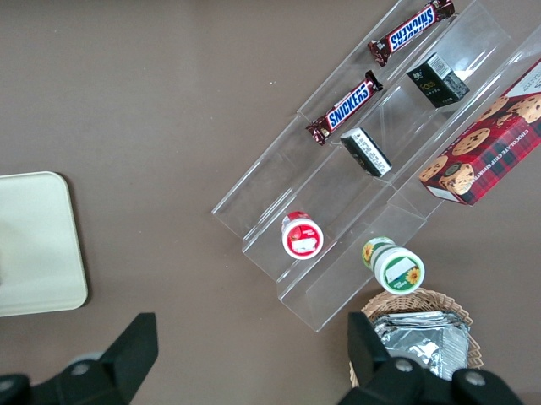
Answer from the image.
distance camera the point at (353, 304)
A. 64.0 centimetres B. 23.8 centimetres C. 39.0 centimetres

A. 64.0 centimetres

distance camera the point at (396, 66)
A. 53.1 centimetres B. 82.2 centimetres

A. 53.1 centimetres

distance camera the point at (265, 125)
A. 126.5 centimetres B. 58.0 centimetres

B. 58.0 centimetres

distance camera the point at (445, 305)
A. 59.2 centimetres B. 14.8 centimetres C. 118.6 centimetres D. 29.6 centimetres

A. 59.2 centimetres

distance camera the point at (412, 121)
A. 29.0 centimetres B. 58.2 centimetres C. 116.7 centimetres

B. 58.2 centimetres

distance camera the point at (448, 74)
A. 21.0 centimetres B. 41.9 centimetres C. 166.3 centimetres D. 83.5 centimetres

B. 41.9 centimetres

